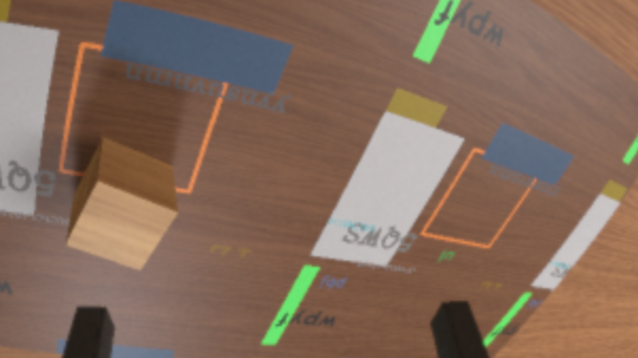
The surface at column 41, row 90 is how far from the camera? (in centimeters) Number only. 17.3
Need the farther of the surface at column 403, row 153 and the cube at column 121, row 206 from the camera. surface at column 403, row 153
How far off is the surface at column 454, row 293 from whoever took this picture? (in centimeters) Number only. 33.1
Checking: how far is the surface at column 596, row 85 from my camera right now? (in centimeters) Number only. 26.1
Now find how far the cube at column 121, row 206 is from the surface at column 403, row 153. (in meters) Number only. 0.139
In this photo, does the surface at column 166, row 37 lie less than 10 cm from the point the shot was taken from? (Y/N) N
